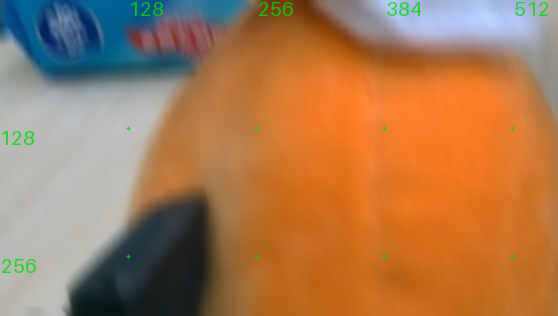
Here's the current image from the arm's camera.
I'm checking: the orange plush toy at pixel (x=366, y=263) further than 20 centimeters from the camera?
no

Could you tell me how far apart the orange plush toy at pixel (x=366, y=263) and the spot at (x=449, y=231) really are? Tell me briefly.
Around 1.3 centimeters.

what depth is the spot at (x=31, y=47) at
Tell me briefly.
The camera is 30.1 centimeters from the spot at (x=31, y=47).

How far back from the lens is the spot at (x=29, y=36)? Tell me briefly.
29.7 centimeters, roughly.

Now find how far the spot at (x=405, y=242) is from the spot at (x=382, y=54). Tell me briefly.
roughly 3.2 centimeters

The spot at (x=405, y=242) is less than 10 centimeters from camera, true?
yes

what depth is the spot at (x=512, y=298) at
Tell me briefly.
Roughly 7.0 centimeters from the viewpoint.

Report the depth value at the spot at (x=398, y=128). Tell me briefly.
7.6 centimeters from the camera.

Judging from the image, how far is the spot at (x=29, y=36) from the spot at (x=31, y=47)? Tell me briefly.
I get 0.7 centimeters.

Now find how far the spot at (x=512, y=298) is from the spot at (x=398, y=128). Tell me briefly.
The distance is about 3.1 centimeters.

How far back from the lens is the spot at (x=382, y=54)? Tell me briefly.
Around 8.3 centimeters.

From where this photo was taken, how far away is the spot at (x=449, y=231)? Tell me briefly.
7.1 centimeters from the camera.

